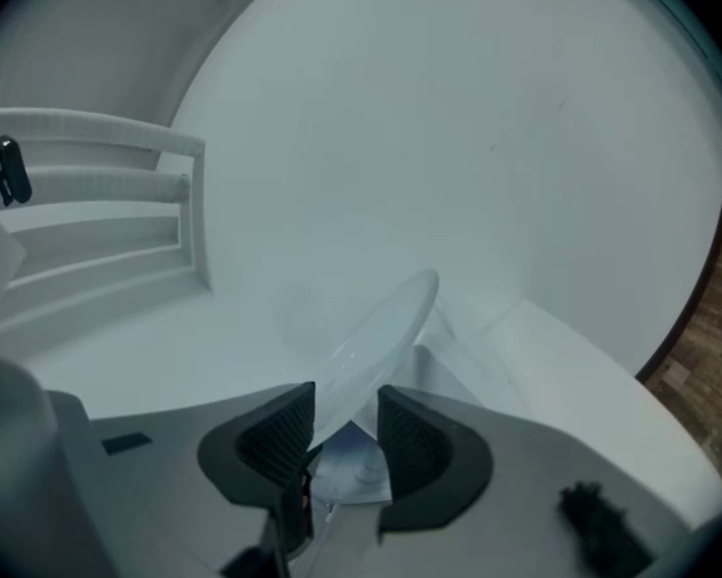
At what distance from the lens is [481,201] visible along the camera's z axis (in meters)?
0.378

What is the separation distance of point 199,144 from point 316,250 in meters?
0.753

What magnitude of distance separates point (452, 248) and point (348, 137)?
15.18 inches

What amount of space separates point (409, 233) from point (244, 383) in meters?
0.734

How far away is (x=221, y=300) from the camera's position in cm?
74.5

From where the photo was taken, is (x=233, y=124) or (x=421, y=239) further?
(x=233, y=124)

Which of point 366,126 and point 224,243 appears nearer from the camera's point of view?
point 366,126

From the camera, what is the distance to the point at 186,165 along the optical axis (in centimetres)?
62.8

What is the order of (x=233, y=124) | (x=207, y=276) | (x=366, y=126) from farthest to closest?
1. (x=207, y=276)
2. (x=233, y=124)
3. (x=366, y=126)

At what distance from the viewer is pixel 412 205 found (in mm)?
436

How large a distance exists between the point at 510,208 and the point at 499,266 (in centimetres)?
13.0

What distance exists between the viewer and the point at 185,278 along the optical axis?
70.5 centimetres

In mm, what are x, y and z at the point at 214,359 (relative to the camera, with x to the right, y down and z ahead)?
(-529, 259, 586)

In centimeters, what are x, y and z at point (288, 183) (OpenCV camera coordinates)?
(-21.0, -31.4, 51.9)

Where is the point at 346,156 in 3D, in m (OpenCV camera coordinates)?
(-0.034, -0.344, 0.453)

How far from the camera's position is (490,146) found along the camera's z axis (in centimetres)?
34.3

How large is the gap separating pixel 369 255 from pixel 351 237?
0.068 meters

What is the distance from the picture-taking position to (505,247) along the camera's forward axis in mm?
373

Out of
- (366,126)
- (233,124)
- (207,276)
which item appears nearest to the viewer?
(366,126)

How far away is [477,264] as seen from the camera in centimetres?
40.5

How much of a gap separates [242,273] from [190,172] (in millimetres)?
598

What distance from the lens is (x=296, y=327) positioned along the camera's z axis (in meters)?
0.628

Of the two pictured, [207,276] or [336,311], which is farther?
[207,276]
